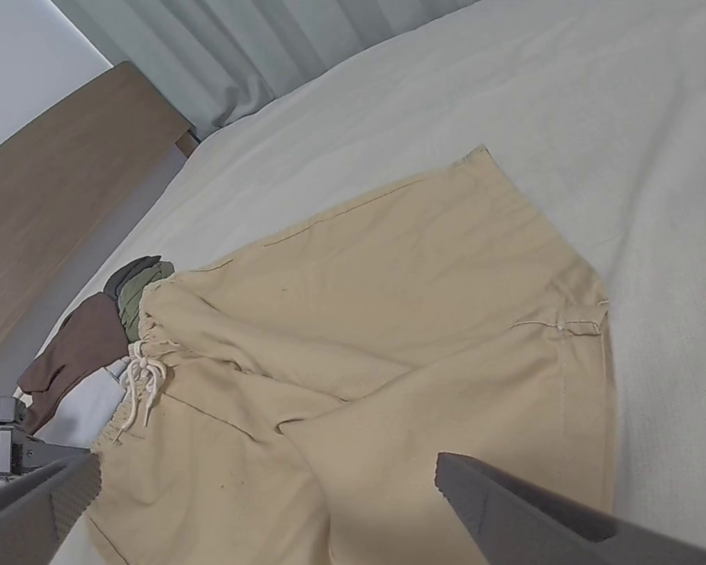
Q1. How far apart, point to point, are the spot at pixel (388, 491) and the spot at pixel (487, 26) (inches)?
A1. 33.0 in

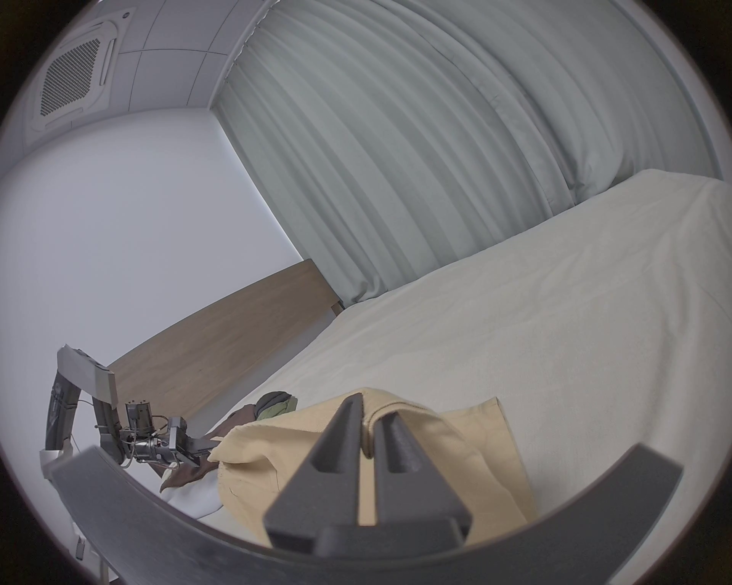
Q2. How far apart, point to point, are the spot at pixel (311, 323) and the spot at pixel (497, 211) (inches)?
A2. 47.6 in

